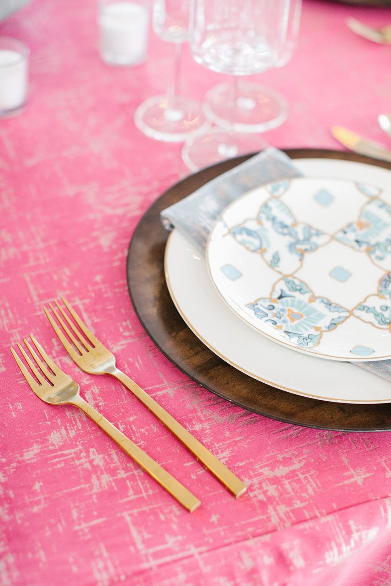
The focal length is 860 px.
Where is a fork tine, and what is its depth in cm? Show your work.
Position in the image: (61, 336)
Edges: (43, 307), (75, 358)
Size in the image = sqrt((75 - 43)^2 + (358 - 307)^2) = 60 px
Physical size ≈ 4.1 cm
Distance from the camera = focal length * physical size / size in the image = 860 * 4.1 / 60 = 58.8 cm
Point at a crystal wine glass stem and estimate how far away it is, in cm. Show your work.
Position in the image: (230, 139)
Edges: (227, 157), (235, 75)
Size in the image = sqrt((235 - 227)^2 + (157 - 75)^2) = 82 px
Physical size ≈ 7.3 cm
Distance from the camera = focal length * physical size / size in the image = 860 * 7.3 / 82 = 76.6 cm
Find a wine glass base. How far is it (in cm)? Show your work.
Position in the image: (218, 147)
Edges: (181, 155), (263, 139)
Size in the image = sqrt((263 - 181)^2 + (155 - 139)^2) = 84 px
Physical size ≈ 7.4 cm
Distance from the camera = focal length * physical size / size in the image = 860 * 7.4 / 84 = 75.8 cm
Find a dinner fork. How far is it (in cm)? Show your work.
Position in the image: (106, 366)
Edges: (43, 307), (244, 492)
Size in the image = sqrt((244 - 43)^2 + (492 - 307)^2) = 273 px
Physical size ≈ 18.1 cm
Distance from the camera = focal length * physical size / size in the image = 860 * 18.1 / 273 = 57.0 cm
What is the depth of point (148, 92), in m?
0.834
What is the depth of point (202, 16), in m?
0.712
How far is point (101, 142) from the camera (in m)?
0.766
